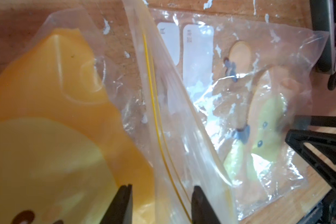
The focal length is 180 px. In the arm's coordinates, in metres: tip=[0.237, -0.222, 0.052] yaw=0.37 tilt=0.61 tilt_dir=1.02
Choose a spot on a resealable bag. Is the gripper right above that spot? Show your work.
Resealable bag: pixel (209, 92)
Where the gripper would land: (138, 165)
Error right in the picture ~ 0.060 m
Error up in the picture ~ 0.043 m
Picture right, in the arm's axes = (cos(yaw), sin(yaw)) = (cos(0.37), sin(0.37)) = (0.932, 0.362)
Picture up, in the arm's axes = (-sin(yaw), cos(yaw)) = (-0.362, 0.932)
Move = error right * picture right + error up * picture up = 0.060 * (0.932, 0.362) + 0.043 * (-0.362, 0.932) = (0.040, 0.062) m
Target = tip + move = (0.237, -0.222) + (0.040, 0.062) = (0.277, -0.160) m
Distance to move = sqrt(0.040**2 + 0.062**2) = 0.074 m
Lined up (within 0.02 m)? 0.074 >= 0.02, so no
